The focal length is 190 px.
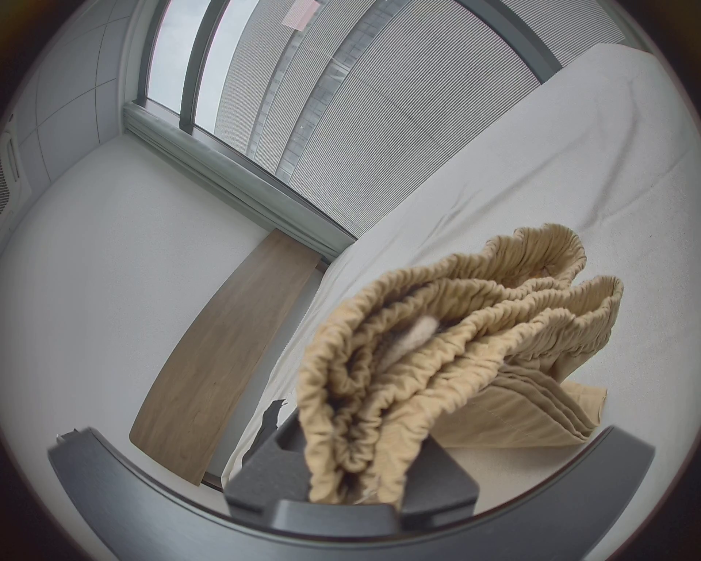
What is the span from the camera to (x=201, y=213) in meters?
1.045

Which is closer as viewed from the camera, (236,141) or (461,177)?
(461,177)

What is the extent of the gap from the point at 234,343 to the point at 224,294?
0.269 metres

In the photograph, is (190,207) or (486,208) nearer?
(486,208)

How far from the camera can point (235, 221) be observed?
1177mm

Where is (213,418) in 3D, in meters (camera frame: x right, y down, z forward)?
(-0.612, 0.612, 0.614)

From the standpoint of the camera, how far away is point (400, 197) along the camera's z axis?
914 mm

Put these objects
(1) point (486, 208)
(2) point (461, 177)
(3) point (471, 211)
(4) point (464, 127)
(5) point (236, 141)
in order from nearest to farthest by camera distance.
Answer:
1. (1) point (486, 208)
2. (3) point (471, 211)
3. (2) point (461, 177)
4. (4) point (464, 127)
5. (5) point (236, 141)

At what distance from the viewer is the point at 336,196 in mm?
1052

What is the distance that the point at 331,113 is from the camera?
71.6 centimetres

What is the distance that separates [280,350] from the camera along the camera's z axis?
0.933 metres

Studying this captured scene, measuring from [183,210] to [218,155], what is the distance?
1.442ft

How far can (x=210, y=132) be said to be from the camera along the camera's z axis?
950mm

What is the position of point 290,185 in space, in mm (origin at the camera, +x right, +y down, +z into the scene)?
(-376, -613, 1104)

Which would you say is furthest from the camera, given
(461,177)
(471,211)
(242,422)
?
(242,422)

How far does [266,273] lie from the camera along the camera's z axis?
1067mm

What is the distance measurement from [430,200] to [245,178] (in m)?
1.035

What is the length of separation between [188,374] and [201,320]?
0.870 ft

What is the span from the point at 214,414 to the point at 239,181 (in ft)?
4.087

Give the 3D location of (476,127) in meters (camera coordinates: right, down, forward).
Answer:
(0.527, -0.642, 0.557)

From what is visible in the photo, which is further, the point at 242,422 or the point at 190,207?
the point at 190,207

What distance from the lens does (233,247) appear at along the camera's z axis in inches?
43.17

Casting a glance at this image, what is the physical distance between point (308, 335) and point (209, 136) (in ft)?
5.033
